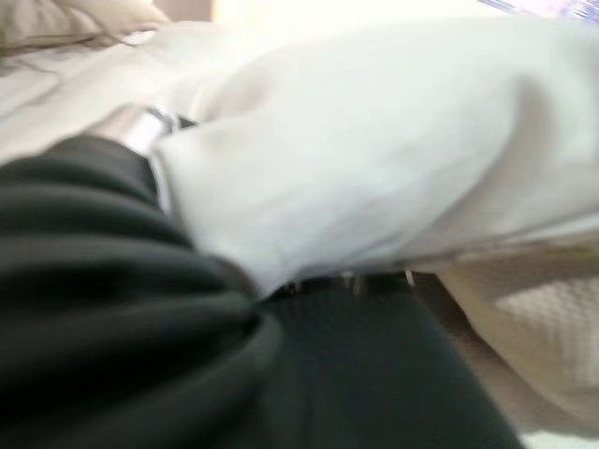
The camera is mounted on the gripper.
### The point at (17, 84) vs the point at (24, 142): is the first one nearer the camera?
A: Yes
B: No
B: No

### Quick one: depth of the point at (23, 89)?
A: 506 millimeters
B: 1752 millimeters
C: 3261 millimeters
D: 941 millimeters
A: 506 millimeters

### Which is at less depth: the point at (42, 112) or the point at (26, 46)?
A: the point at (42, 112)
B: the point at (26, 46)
A: the point at (42, 112)

